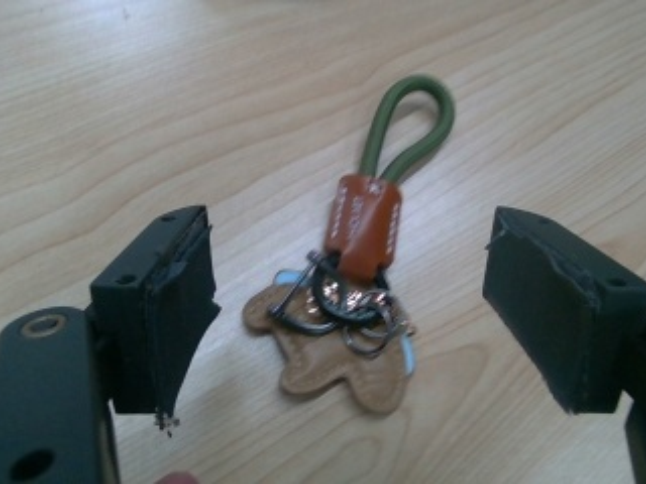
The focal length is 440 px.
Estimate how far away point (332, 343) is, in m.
0.143
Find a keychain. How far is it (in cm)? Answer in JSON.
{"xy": [330, 311], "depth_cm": 14.2}
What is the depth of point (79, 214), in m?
0.157
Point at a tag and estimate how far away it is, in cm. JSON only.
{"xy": [366, 206], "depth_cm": 16.1}
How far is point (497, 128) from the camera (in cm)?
20.4
